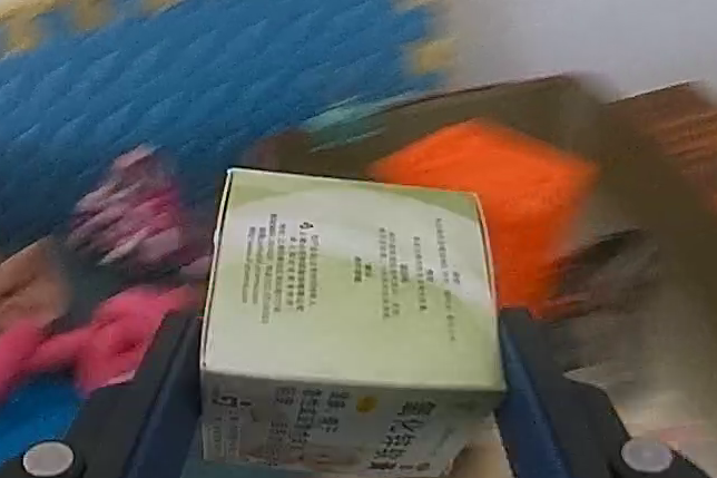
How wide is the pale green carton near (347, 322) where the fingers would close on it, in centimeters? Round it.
5 centimeters
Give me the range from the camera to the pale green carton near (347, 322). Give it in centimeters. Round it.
11 centimeters
